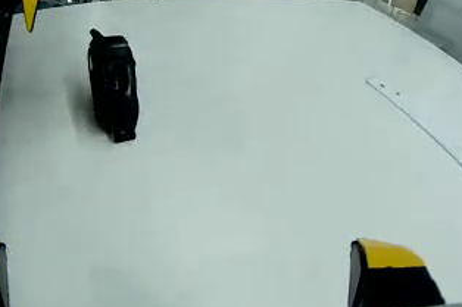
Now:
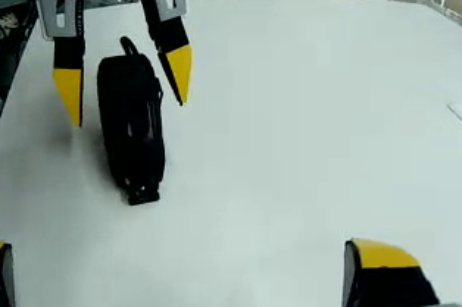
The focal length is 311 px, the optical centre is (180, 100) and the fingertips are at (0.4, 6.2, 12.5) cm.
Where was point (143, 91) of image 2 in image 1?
[125, 60]
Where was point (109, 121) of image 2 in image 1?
[101, 82]
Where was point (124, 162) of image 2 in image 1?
[112, 112]
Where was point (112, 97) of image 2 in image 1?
[101, 61]
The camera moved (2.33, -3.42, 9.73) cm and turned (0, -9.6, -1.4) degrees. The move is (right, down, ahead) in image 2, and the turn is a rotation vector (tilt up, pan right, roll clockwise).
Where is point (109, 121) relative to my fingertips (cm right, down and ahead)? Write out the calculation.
Match in image 1: (101, 82)
Lens distortion: small
Without the rotation = (101, 82) rotated by (0, 9.6, 1.4) degrees = (155, 81)
Shift in x = 155 − 109 = 46 px
Pixels from centre = 155 − 180 = -25 px
Depth = (focal length × move right − pixels from centre × move ahead) ÷ shift = (311 × 2.33 − (-25) × 9.73) ÷ 46 = (724.63 − (-243.25)) ÷ 46 = 967.88 ÷ 46 = 21.0 cm
Right of the camera = (x − centre x) × depth ÷ focal length = (109 − 180) × 21.0 ÷ 311 = -4.8 cm
Down from the camera = (y − centre y) × depth ÷ focal length = (121 − 100) × 21.0 ÷ 311 = 1.4 cm
From the fingertips = (right, down, depth) − fingertips = (-4.8, 1.4, 21.0) − (0.4, 6.2, 12.5) = (-5.2, -4.8, 8.5) cm
Between the fingers? no
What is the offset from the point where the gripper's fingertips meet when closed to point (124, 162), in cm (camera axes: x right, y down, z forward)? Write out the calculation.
Match in image 1: (112, 112)
Lens distortion: small
Without the rotation = (112, 112) rotated by (0, 9.6, 1.4) degrees = (165, 111)
Shift in y = 111 − 162 = -51 px
Pixels from centre = 111 − 100 = 11 px
Depth = (focal length × move down − pixels from centre × move ahead) ÷ shift = (311 × (-3.42) − 11 × 9.73) ÷ (-51) = (-1063.62 − 107.03) ÷ (-51) = -1170.65 ÷ (-51) = 23.0 cm
Right of the camera ≈ -4.3 cm
Down from the camera ≈ 4.7 cm
From the fingertips = (right, down, depth) − fingertips = (-4.3, 4.7, 23.0) − (0.4, 6.2, 12.5) = (-4.7, -1.5, 10.5) cm
Between the fingers? no
